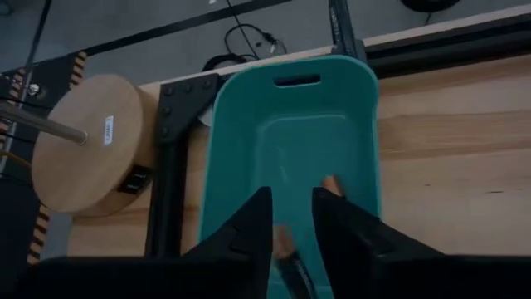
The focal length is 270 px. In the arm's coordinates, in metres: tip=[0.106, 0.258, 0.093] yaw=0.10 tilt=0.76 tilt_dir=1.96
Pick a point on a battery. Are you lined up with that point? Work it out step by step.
Battery: at (285, 243)
Going straight down, the gripper lands at: (315, 223)
Gap right in the image ≈ -0.021 m
Gap up in the image ≈ -0.014 m
Image right, in the arm's axes = (cos(yaw), sin(yaw)) = (cos(0.10), sin(0.10)) = (0.995, 0.100)
Image up, in the arm's axes = (-sin(yaw), cos(yaw)) = (-0.100, 0.995)
Move = gap right * image right + gap up * image up = -0.021 * (0.995, 0.100) + (-0.014) * (-0.100, 0.995) = (-0.019, -0.016) m
Goal = tip + move = (0.106, 0.258) + (-0.019, -0.016) = (0.087, 0.242) m
Length of the move = sqrt((-0.019)^2 + (-0.016)^2) = 0.025 m
Lined up (within 0.02 m)? 0.025 >= 0.02, so no
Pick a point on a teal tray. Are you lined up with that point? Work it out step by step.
Teal tray: at (289, 124)
Going straight down, the gripper lands at: (315, 223)
Gap right in the image ≈ -0.015 m
Gap up in the image ≈ 0.079 m
Image right, in the arm's axes = (cos(yaw), sin(yaw)) = (cos(0.10), sin(0.10)) = (0.995, 0.100)
Image up, in the arm's axes = (-sin(yaw), cos(yaw)) = (-0.100, 0.995)
Move = gap right * image right + gap up * image up = -0.015 * (0.995, 0.100) + 0.079 * (-0.100, 0.995) = (-0.023, 0.077) m
Goal = tip + move = (0.106, 0.258) + (-0.023, 0.077) = (0.083, 0.335) m
Length of the move = sqrt((-0.023)^2 + 0.077^2) = 0.080 m
Lined up (within 0.02 m)? 0.080 >= 0.02, so no
